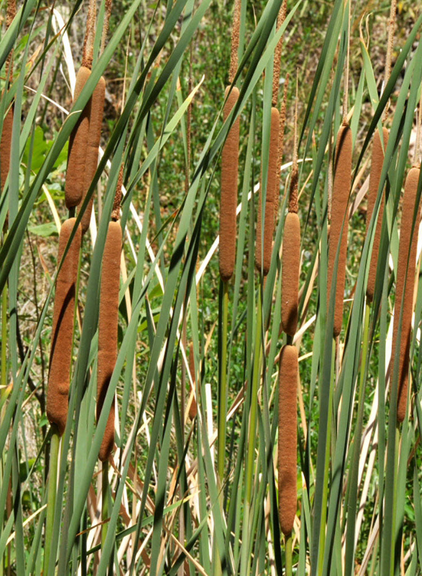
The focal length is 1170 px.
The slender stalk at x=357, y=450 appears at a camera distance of 1.018 m.
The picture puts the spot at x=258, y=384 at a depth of 1.069 m.
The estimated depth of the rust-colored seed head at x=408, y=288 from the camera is 1.074 m.
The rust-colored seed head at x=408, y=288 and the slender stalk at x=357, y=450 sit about 0.161 m from each other.
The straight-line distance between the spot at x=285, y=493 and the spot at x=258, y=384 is 0.100 m.
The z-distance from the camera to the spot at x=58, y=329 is 0.977 m.
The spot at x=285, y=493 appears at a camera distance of 1.052 m.
